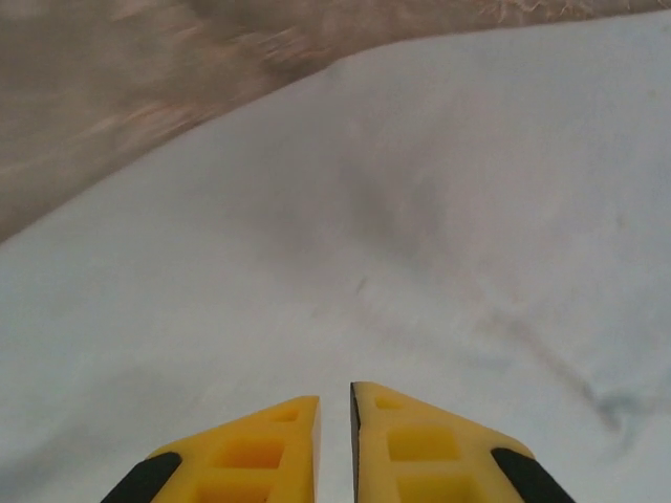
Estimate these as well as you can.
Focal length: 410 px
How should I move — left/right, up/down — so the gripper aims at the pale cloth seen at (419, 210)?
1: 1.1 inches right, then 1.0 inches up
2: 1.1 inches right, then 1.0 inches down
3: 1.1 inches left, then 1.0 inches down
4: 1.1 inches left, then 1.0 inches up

1

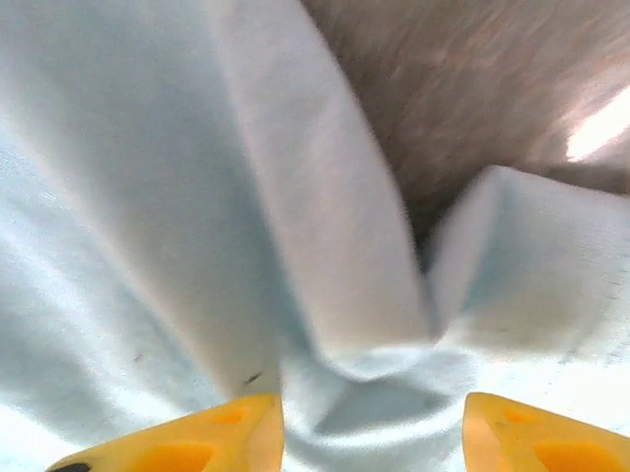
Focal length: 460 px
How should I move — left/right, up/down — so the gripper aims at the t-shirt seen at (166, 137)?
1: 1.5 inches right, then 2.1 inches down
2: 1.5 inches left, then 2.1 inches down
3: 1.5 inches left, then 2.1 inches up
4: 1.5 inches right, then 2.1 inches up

3

